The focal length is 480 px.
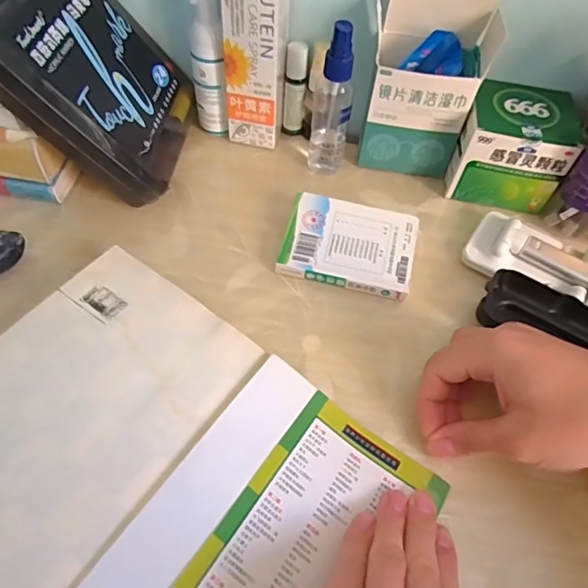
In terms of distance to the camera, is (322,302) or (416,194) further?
(416,194)

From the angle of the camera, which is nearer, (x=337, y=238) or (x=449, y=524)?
(x=449, y=524)

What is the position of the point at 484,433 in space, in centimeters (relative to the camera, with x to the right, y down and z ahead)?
(10.6, 7.7, 26.2)

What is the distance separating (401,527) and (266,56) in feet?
1.13

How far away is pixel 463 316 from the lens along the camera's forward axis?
0.36 m

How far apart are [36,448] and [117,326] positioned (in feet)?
0.27

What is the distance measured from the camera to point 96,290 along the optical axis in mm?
320

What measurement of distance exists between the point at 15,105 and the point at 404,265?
0.961ft

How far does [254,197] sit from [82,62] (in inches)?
6.29

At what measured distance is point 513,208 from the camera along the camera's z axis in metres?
0.42

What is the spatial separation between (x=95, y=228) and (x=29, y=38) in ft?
0.45

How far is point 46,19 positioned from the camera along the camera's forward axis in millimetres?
333

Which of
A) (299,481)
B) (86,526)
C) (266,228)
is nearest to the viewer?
(86,526)

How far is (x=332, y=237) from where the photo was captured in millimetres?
373

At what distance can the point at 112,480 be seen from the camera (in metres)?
0.26

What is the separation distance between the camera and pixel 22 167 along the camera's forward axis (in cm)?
36.5

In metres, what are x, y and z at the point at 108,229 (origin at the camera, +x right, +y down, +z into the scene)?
(-0.152, -0.053, 0.393)

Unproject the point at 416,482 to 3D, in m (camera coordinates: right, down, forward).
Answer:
(0.074, 0.114, 0.286)

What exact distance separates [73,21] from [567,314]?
0.42m

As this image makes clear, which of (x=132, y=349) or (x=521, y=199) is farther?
(x=521, y=199)

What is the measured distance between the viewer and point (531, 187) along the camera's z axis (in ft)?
1.31

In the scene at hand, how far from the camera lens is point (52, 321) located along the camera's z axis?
0.30m

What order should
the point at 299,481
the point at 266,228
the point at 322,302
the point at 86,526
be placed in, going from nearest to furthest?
the point at 86,526 < the point at 299,481 < the point at 322,302 < the point at 266,228
